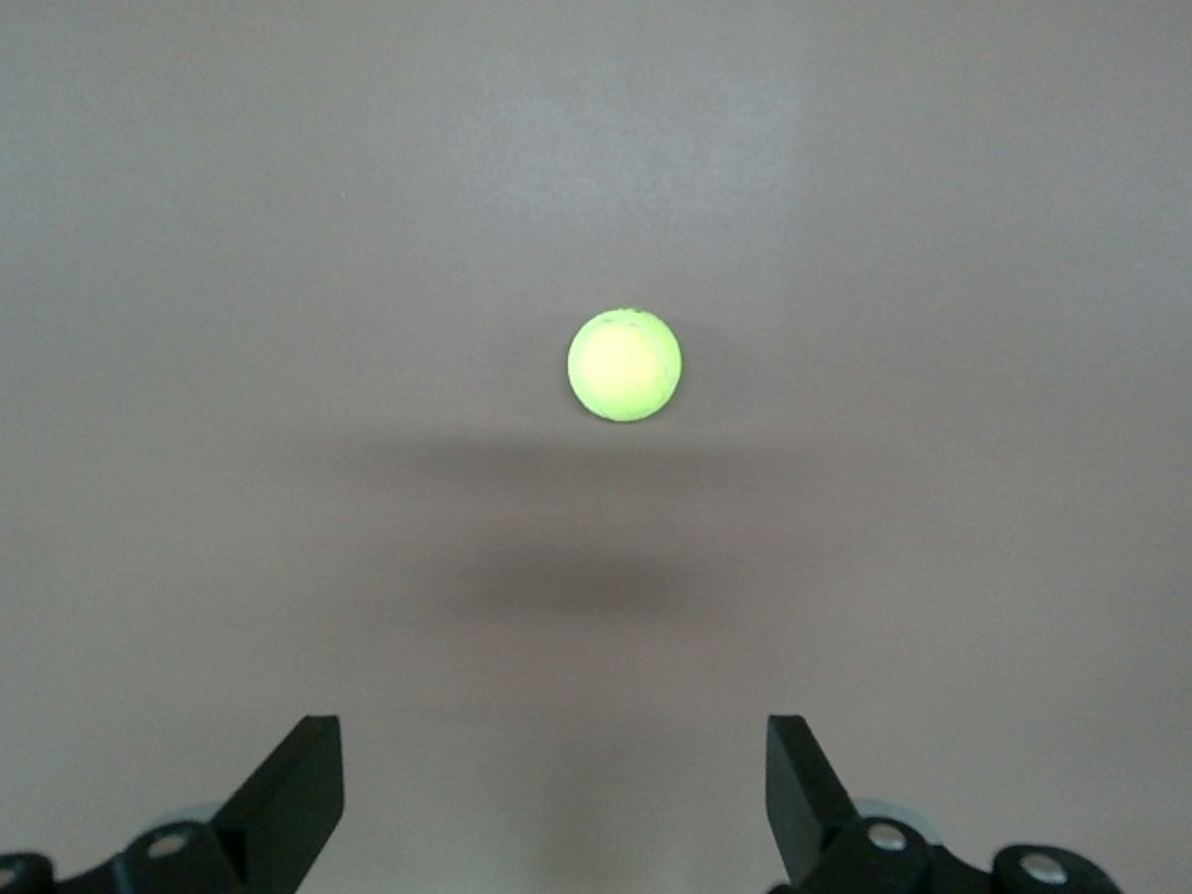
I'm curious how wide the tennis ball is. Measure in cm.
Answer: 7cm
